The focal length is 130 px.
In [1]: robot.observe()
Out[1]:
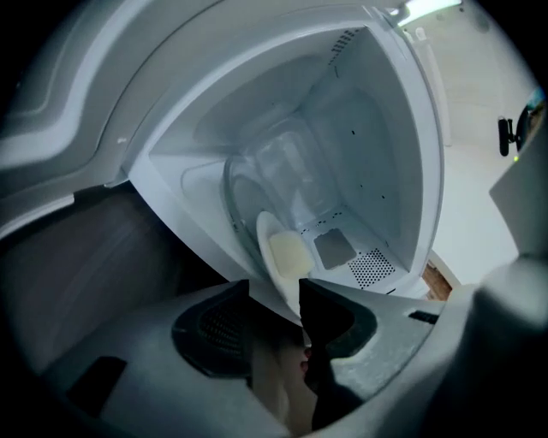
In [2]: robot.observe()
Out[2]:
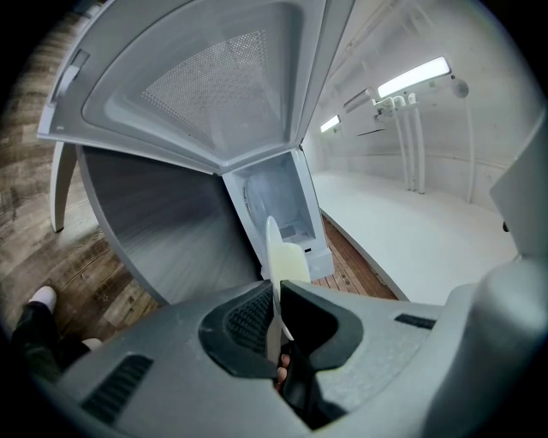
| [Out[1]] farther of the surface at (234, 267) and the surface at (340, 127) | The surface at (340, 127). |
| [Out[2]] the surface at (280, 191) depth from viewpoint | 64.5 centimetres. |
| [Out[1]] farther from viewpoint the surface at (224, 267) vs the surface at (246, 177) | The surface at (246, 177). |
